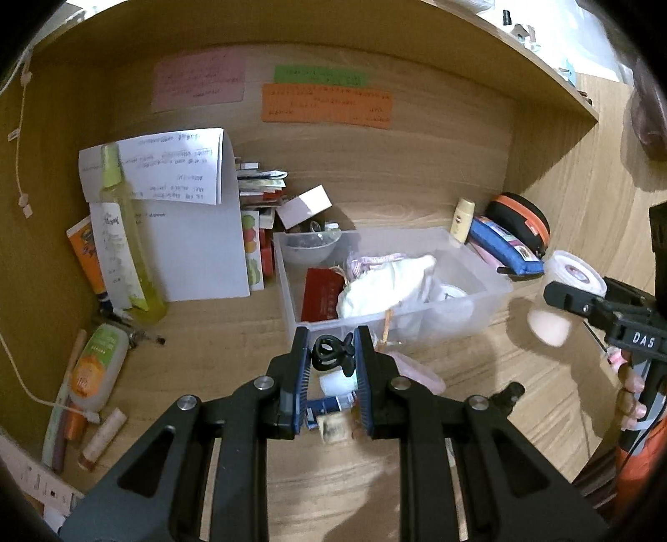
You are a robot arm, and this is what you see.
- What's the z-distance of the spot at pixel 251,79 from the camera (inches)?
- Close to 11.0 in.
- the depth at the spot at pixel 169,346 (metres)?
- I'd say 0.235 m.
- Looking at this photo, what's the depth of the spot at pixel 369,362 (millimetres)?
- Close to 90 mm.
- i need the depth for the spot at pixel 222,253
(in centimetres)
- Its depth is about 28.5 cm.
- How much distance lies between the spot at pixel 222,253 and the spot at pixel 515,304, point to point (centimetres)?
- About 43.6 cm.
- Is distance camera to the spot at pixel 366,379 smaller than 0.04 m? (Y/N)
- N
